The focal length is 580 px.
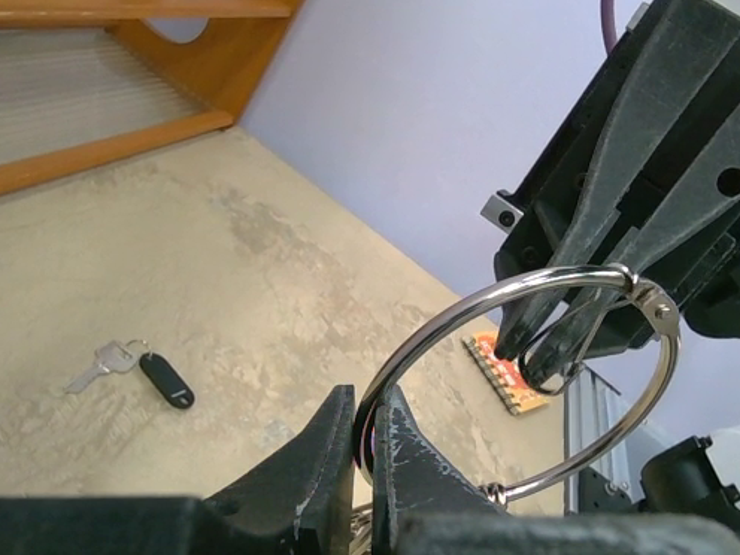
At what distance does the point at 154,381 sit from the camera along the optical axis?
394 mm

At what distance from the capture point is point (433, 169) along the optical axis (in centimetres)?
69.3

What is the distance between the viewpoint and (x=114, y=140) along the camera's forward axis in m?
0.522

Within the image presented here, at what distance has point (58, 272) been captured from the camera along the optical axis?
16.43 inches

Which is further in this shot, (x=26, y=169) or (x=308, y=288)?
(x=308, y=288)

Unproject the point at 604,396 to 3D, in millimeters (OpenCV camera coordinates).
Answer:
(314, 158, 752)

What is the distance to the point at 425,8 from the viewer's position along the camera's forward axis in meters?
0.621

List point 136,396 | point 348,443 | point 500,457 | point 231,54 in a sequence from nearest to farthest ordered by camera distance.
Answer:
point 348,443
point 136,396
point 500,457
point 231,54

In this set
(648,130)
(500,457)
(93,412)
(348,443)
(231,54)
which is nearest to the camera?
(348,443)

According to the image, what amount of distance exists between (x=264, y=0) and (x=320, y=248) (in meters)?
0.244

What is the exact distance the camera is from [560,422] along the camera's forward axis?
656 millimetres

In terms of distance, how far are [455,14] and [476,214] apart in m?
0.222

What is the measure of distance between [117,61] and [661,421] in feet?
2.670

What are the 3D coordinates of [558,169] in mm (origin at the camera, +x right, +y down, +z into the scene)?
(64, -36, 194)

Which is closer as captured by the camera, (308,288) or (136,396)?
(136,396)

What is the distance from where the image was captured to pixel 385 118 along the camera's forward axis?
68.3cm

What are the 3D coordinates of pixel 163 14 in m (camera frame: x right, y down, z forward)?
(-0.150, -0.192, 0.436)

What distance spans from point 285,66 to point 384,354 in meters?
0.359

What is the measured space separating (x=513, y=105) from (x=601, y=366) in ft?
1.226

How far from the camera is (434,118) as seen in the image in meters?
0.668

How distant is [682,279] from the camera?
0.600 ft

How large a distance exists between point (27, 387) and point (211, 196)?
27.5 cm
